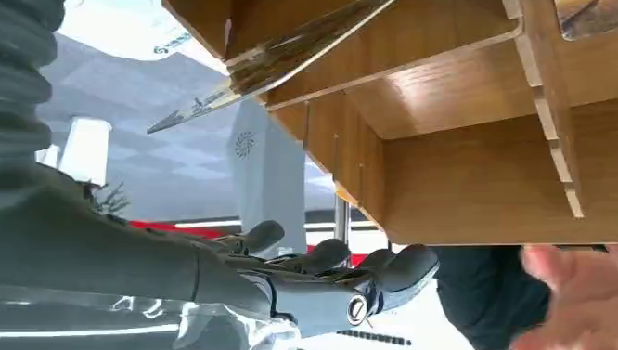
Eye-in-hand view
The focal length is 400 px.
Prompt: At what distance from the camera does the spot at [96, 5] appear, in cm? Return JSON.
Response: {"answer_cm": 19.8}

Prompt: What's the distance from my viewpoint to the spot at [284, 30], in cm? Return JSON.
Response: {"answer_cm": 13.4}

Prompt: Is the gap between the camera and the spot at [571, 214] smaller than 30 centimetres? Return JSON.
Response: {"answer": true}

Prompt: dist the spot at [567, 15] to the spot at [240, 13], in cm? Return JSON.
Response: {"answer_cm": 12.2}

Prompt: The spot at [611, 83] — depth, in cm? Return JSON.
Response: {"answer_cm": 16.6}

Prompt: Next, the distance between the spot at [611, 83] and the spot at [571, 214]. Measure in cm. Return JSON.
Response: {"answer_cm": 5.9}

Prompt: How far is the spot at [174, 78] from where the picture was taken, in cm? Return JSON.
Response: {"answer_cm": 202.7}

